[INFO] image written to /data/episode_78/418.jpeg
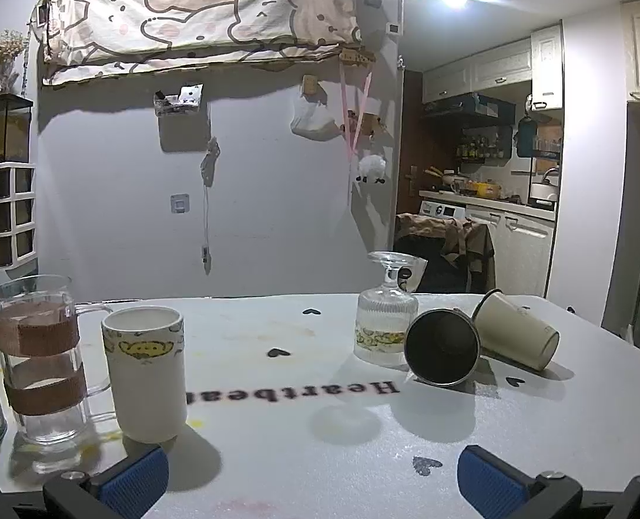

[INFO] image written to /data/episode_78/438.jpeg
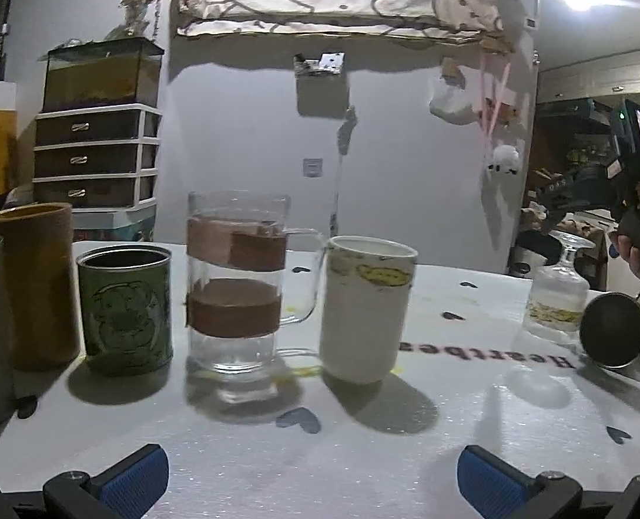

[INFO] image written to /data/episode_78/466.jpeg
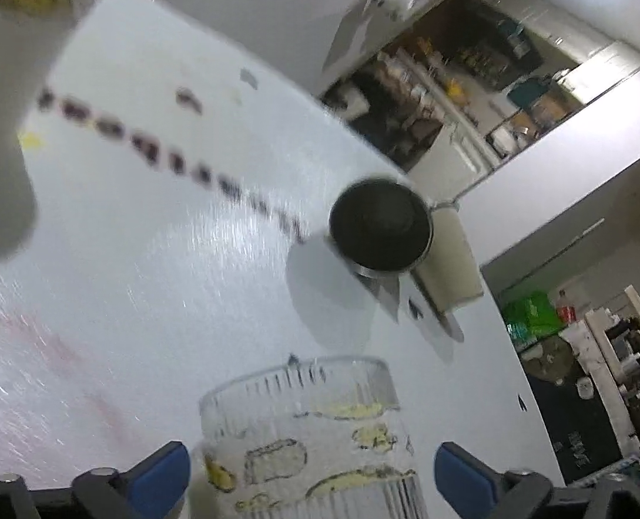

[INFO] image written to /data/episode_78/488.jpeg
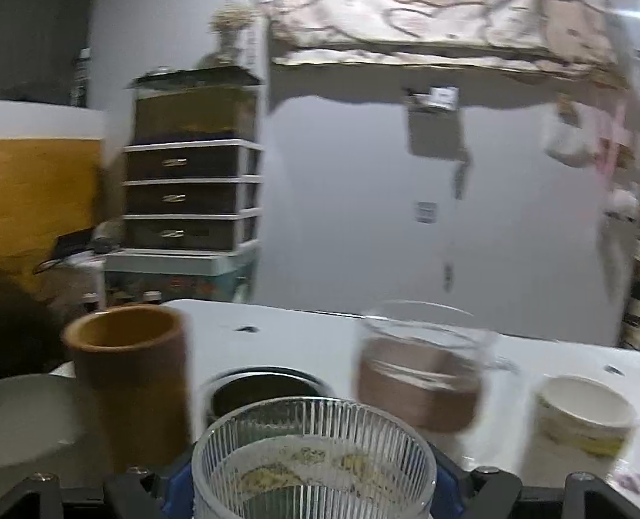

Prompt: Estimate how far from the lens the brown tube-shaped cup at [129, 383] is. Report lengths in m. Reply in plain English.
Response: The range from the camera to the brown tube-shaped cup at [129, 383] is 0.20 m.

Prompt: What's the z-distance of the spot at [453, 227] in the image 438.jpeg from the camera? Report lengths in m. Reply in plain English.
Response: Along the camera's viewing axis, the spot at [453, 227] in the image 438.jpeg is 1.33 m out.

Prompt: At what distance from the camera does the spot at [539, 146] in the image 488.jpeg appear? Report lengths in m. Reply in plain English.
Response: The depth of the spot at [539, 146] in the image 488.jpeg is 1.09 m.

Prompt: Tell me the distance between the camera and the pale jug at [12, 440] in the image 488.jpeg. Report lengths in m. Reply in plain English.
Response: The camera sees the pale jug at [12, 440] in the image 488.jpeg at a depth of 0.14 m.

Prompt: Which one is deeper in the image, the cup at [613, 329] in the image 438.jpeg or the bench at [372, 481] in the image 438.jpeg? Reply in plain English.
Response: Between the bench at [372, 481] in the image 438.jpeg and the cup at [613, 329] in the image 438.jpeg, the object deeper in the scene is the cup.

